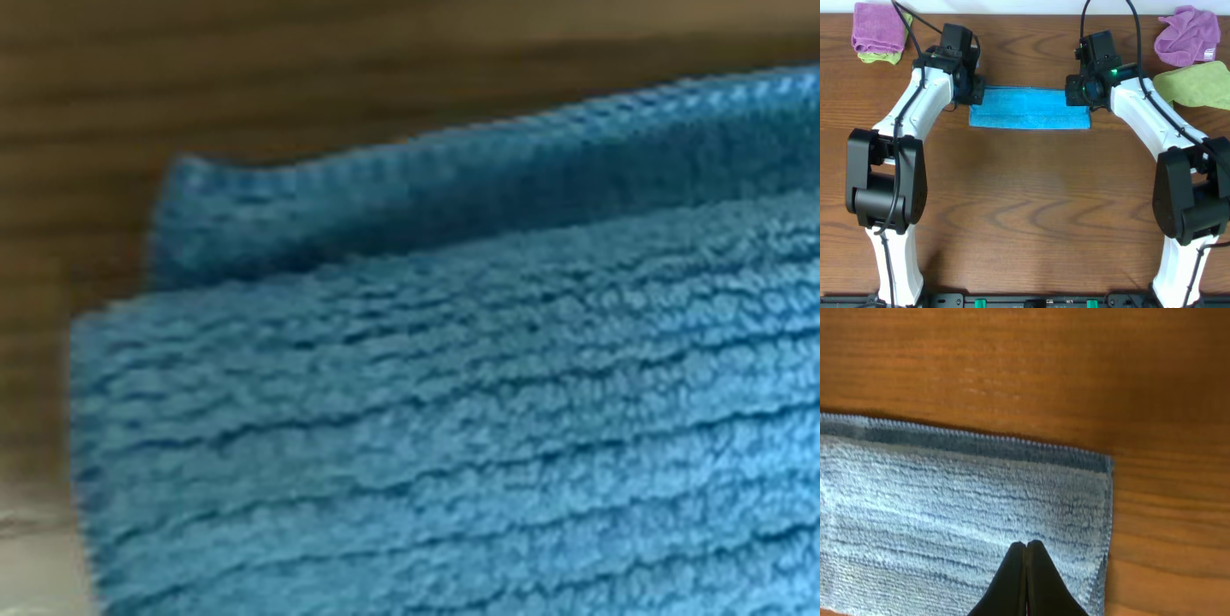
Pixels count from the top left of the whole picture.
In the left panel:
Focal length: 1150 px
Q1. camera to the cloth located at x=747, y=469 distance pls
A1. Approximately 0.123 metres.

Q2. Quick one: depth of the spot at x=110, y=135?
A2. About 0.139 metres from the camera.

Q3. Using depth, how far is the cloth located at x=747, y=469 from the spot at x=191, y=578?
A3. That's roughly 0.057 metres.

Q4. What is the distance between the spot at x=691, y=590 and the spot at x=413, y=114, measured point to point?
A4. roughly 0.065 metres

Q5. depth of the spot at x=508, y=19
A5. Roughly 0.149 metres.

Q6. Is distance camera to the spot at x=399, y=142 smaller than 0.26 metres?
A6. Yes

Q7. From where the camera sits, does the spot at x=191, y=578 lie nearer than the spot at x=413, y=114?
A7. Yes

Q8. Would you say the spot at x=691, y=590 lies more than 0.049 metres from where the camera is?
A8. Yes

